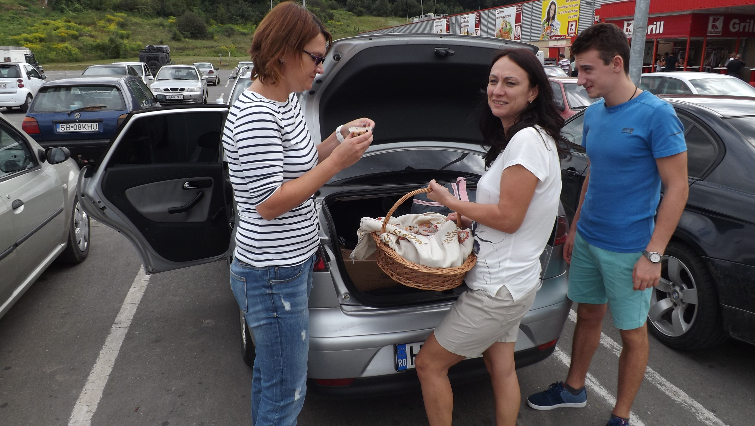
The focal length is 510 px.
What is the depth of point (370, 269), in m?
2.49
